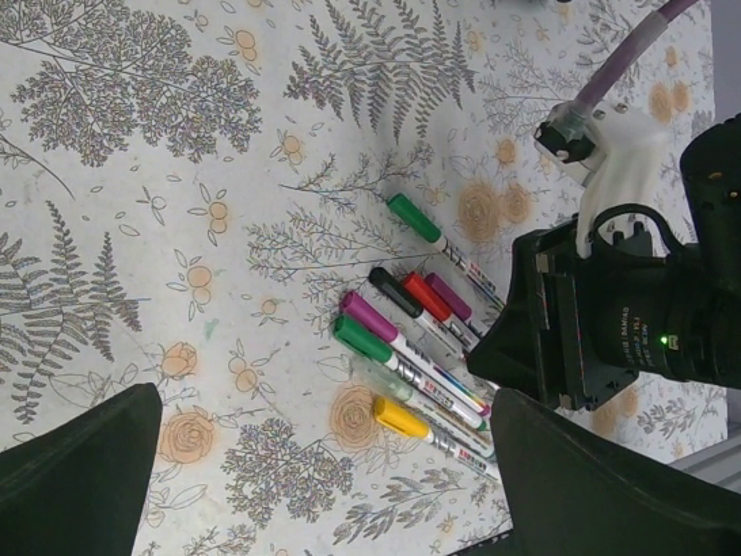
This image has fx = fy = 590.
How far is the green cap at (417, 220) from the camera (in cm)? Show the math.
Physical size ≈ 4.0 cm
Opposite edges: (392, 198), (437, 238)
Size in pixels = √((437 − 392)² + (238 − 198)²) = 60 px
Distance from the camera = focal length × physical size / size in pixels = 590 × 4.0 / 60 = 39.3 cm
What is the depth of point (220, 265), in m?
0.31
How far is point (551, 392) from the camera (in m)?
0.32
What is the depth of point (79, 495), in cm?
10.1
